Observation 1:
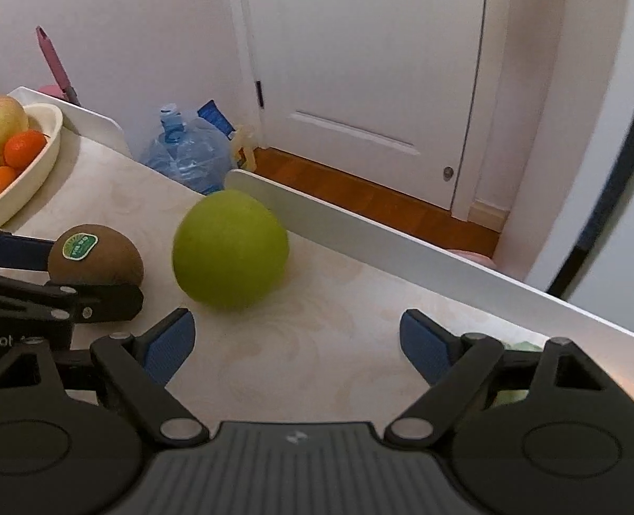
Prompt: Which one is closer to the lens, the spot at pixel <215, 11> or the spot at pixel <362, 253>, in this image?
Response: The spot at pixel <362, 253>

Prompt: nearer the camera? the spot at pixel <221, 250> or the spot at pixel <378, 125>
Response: The spot at pixel <221, 250>

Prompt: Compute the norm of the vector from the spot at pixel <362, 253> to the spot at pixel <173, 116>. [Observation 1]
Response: Roughly 85.5 cm

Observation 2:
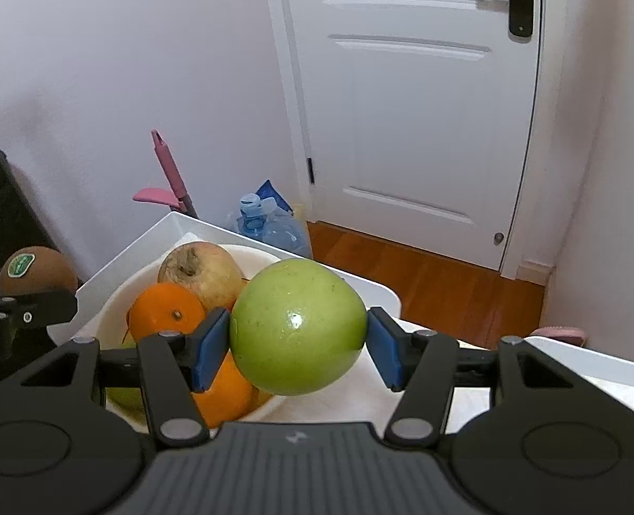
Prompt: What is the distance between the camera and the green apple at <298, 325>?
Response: Roughly 12.0 cm

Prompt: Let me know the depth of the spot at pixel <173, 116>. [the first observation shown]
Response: Roughly 87.8 cm

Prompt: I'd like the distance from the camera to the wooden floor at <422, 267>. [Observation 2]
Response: Roughly 139.9 cm

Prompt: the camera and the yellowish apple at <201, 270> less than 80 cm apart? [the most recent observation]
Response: Yes

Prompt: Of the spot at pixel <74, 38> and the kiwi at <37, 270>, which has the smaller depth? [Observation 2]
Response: The kiwi at <37, 270>

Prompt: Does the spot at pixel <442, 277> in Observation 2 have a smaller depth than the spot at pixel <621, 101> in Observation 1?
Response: No

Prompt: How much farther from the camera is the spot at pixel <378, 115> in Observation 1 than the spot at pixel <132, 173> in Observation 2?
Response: 28.3 cm

